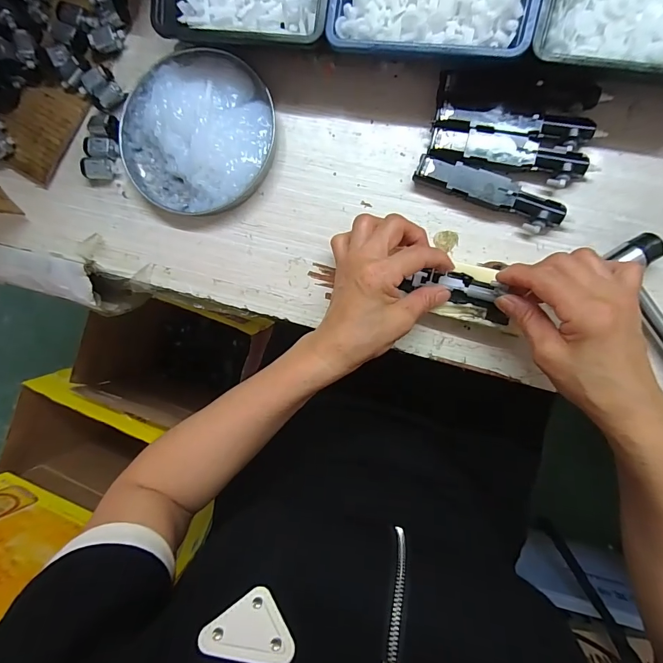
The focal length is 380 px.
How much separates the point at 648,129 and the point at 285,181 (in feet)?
0.969

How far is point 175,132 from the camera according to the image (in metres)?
0.331

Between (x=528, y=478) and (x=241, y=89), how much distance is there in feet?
1.640

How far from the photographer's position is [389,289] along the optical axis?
0.848ft

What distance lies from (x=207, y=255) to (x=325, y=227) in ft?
0.377

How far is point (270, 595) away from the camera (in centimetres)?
18.9

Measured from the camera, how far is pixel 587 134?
295mm

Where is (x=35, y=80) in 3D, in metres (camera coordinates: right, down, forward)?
(-0.295, -0.251, 0.366)

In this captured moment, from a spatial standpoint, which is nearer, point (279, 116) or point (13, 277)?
point (279, 116)

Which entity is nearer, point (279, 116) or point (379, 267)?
point (379, 267)

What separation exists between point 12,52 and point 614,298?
533mm

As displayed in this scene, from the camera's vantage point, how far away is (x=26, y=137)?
1.208 ft

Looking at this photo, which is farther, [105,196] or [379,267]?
[105,196]

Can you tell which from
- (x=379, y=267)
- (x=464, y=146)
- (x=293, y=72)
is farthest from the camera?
(x=293, y=72)

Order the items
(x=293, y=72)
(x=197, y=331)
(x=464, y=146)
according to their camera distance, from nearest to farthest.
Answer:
1. (x=464, y=146)
2. (x=293, y=72)
3. (x=197, y=331)

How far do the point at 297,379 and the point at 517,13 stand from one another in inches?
11.63

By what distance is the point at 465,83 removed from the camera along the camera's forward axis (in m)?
0.299

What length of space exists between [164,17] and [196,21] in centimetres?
2.6

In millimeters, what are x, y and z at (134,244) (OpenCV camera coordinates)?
(-193, -86, 367)

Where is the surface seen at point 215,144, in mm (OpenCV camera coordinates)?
(-99, -161, 320)

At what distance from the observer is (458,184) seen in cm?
30.5

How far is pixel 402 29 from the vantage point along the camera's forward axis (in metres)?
0.272

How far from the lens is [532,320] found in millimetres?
259
